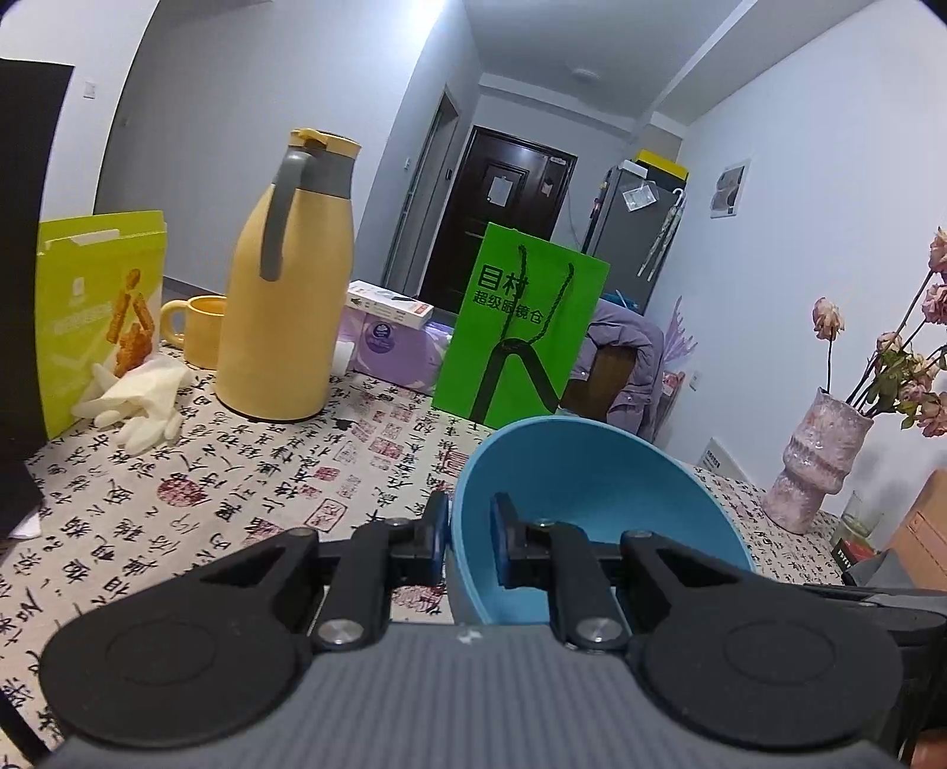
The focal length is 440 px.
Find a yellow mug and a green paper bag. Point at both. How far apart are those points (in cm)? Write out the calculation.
Yellow mug: at (199, 340), depth ≈ 51.0 cm
Green paper bag: at (521, 329), depth ≈ 60.5 cm
Gap in the image plane ≈ 43.4 cm
Depth gap = 60.5 − 51.0 = 9.5 cm
Straight-line distance = √(gap in the image plane² + depth gap²) = √(43.4² + 9.5²) = 44.4 cm
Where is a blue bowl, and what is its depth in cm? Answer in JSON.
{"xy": [586, 474], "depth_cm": 22.0}
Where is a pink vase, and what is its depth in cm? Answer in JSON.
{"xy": [827, 442], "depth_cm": 56.3}
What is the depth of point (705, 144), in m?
2.552
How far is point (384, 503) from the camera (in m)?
0.411
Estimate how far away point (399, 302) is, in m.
0.653
